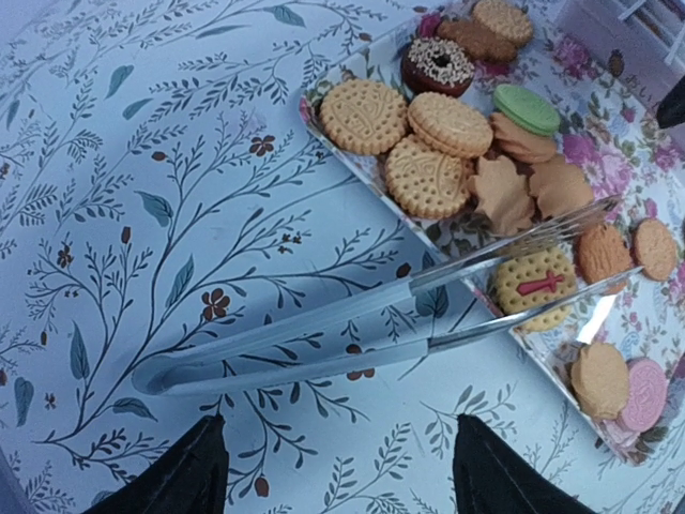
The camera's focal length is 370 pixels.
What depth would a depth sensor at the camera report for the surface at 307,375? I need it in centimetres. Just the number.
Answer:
16.5
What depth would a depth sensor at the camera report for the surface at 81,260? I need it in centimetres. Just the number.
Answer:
17.7
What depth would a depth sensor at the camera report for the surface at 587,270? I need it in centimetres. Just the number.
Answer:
17.0
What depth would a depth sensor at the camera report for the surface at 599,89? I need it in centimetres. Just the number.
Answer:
21.0
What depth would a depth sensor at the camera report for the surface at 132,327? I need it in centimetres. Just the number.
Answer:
16.9
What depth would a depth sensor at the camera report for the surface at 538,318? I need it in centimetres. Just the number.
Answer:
16.3
